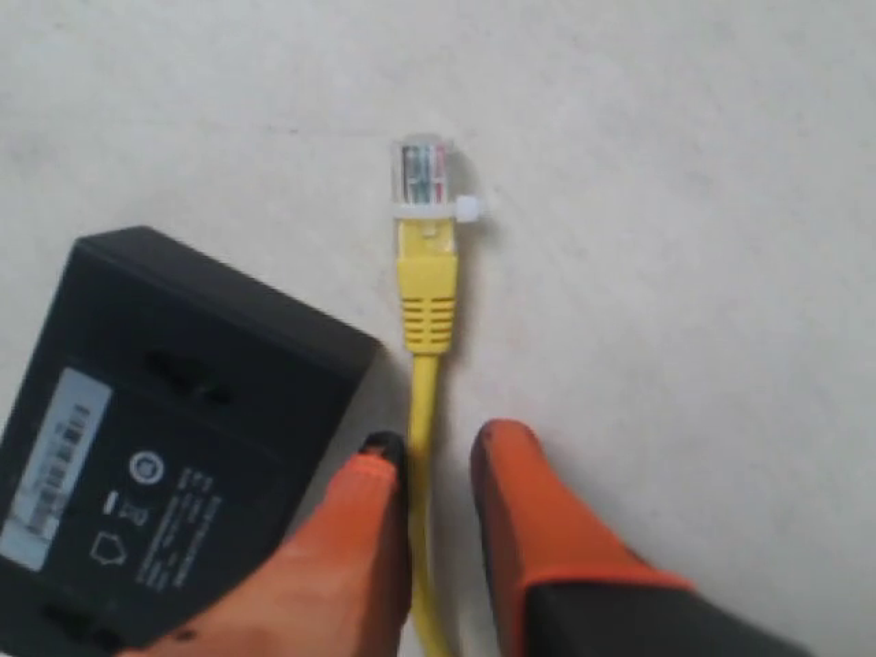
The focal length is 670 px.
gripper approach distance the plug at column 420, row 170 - 0.7 inches
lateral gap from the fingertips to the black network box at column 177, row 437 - left 1.8 inches
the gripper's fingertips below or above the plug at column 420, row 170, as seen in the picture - below
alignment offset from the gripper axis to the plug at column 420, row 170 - left 0.2 inches and up 2.1 inches
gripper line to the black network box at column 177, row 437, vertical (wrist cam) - up 0.4 inches
